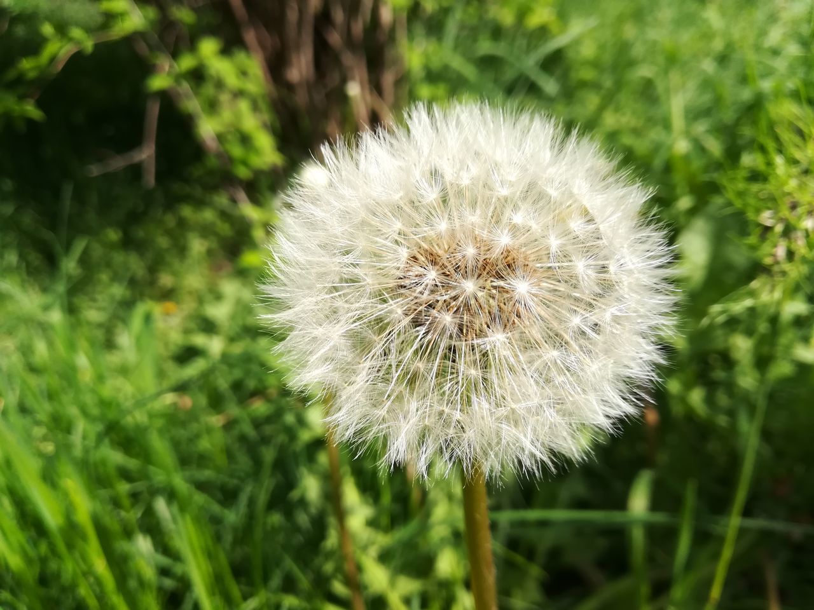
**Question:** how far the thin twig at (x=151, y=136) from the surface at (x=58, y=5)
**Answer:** ~0.15 m

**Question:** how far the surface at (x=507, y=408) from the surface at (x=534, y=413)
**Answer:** ~0.01 m

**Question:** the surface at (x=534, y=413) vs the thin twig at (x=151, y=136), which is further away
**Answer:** the thin twig at (x=151, y=136)

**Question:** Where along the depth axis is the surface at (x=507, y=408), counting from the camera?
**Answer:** ~0.24 m

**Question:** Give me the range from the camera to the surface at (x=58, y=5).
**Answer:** ~0.37 m

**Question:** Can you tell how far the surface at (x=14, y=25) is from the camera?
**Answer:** ~0.39 m

